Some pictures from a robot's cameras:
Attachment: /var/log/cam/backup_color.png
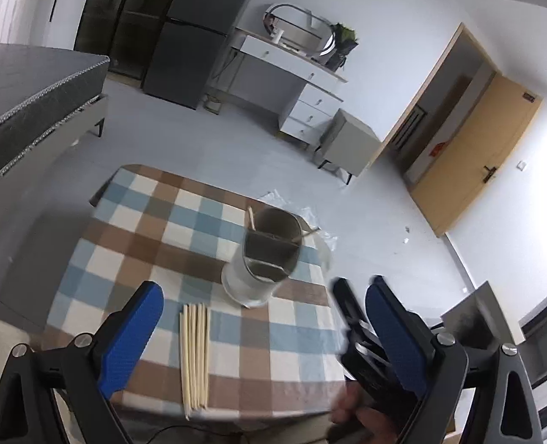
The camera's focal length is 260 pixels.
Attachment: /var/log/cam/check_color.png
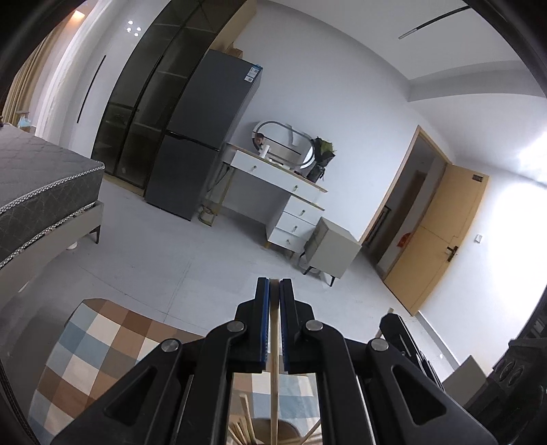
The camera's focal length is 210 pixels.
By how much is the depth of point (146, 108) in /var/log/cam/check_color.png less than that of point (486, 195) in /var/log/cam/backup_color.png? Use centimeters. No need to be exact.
76

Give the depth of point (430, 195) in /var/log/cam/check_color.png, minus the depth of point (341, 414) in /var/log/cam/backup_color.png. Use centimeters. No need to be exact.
222

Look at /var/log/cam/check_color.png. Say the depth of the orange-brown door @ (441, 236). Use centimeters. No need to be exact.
205

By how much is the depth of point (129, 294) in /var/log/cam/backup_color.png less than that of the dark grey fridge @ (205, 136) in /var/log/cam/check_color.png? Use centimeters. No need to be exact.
100

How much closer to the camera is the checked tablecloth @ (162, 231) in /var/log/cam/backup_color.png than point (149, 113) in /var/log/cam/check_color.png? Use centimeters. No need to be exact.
81

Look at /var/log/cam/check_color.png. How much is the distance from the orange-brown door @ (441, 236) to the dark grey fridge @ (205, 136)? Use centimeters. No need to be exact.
283

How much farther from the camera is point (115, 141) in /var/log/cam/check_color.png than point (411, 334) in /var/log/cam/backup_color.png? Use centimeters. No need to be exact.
130

